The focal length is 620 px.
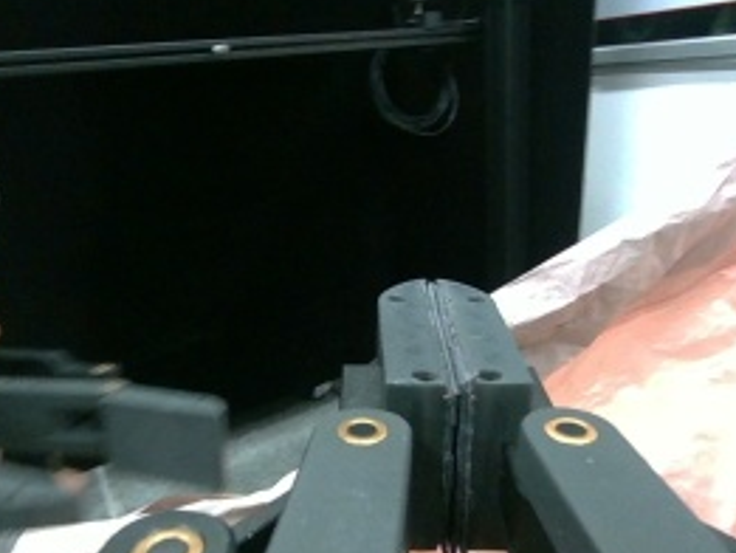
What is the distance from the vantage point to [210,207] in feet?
4.444

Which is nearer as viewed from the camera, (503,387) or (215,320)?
(503,387)

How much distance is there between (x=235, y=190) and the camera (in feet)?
4.521

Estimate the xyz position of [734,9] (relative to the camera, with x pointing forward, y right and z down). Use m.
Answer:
(1.311, 0.791, -0.574)

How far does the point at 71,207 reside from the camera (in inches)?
46.90

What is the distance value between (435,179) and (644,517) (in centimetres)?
165.1

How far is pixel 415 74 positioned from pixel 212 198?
61.7cm

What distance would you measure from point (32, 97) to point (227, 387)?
75.8cm

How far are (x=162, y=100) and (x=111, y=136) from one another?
0.405 feet

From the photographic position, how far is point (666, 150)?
5.032ft

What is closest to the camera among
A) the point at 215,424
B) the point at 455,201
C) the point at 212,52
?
the point at 215,424

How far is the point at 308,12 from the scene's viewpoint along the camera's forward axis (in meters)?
1.329

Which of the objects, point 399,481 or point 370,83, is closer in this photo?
point 399,481

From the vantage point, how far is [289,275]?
1.514 metres

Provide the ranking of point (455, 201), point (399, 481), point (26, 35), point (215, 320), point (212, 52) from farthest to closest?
point (455, 201) → point (215, 320) → point (212, 52) → point (26, 35) → point (399, 481)

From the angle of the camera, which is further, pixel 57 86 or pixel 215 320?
pixel 215 320

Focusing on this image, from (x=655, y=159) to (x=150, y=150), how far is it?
1219 mm

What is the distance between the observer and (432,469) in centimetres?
8.1

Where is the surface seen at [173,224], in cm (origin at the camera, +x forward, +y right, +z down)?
(131.9, -41.4, -11.1)

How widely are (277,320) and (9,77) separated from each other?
0.755 meters

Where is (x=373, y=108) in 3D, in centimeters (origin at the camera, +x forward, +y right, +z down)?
(152.6, 1.5, -41.4)

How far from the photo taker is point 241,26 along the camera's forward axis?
1257mm

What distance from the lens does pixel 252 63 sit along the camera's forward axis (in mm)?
1316
